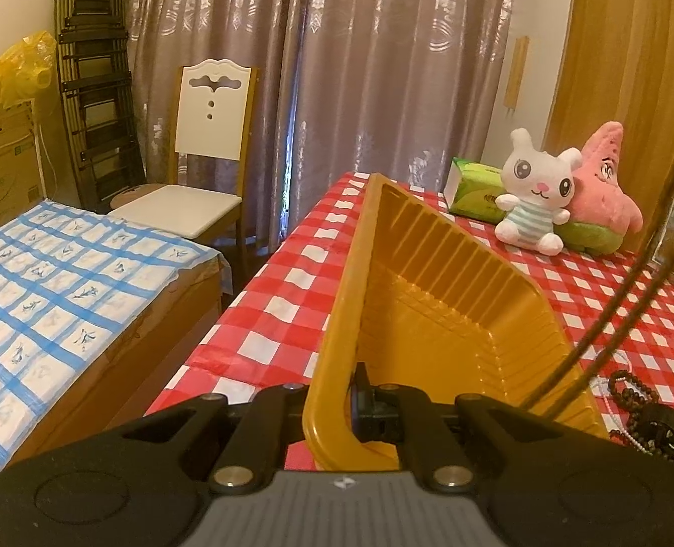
(1) is the camera less than 240 cm away from the spot at pixel 364,139
Solution: yes
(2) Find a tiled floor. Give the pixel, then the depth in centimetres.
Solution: not in the image
(3) The spot at pixel 101,120 vs the spot at pixel 507,41, which is nearer the lens?
Solution: the spot at pixel 507,41
